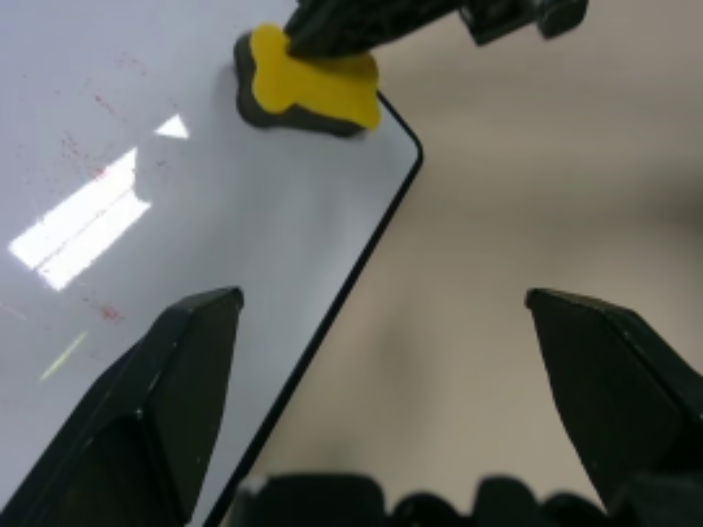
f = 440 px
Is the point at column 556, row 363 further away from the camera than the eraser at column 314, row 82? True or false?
False.
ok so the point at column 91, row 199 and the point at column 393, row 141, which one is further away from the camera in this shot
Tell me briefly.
The point at column 393, row 141 is further away.
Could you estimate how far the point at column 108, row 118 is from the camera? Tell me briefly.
Close to 15.3 cm.
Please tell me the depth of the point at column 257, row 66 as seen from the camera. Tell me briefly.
I'd estimate 16.1 cm.
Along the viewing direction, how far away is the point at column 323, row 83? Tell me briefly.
It's 17.8 cm away.
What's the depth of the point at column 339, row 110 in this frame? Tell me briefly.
18.8 cm from the camera.
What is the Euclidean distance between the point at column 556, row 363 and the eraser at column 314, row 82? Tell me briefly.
roughly 14.0 cm
